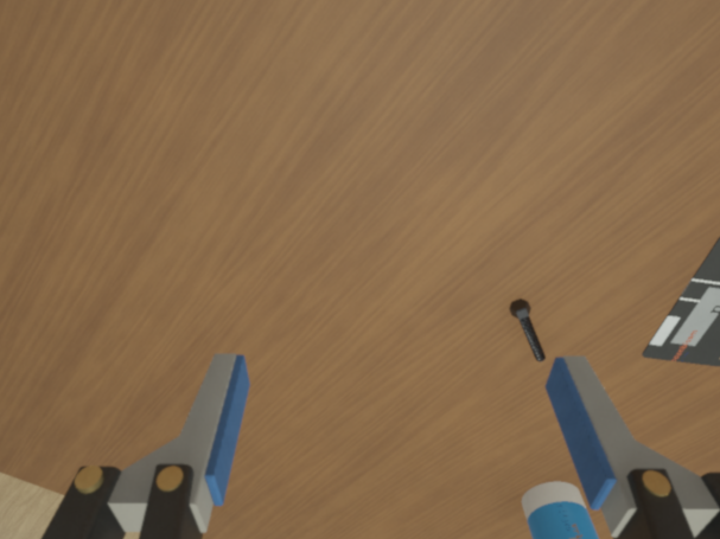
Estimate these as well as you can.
Q1. Give the depth of the bolt at column 524, row 320 relative to the camera.
A1. 26.9 cm

Q2. Give the depth of the bottle at column 564, row 531 relative to the camera.
A2. 33.9 cm

Q3. Give the depth of the point at column 578, row 301 relative to the camera.
A3. 27.1 cm

